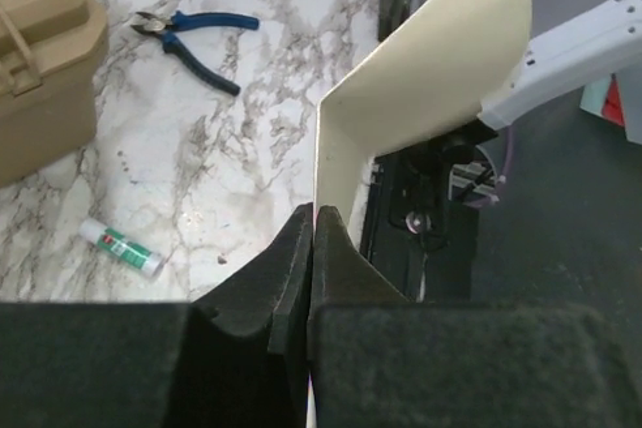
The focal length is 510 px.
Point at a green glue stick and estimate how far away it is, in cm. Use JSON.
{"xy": [94, 231], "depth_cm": 47.7}
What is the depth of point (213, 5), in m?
0.667
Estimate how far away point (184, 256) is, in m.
0.509
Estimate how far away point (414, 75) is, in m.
0.144
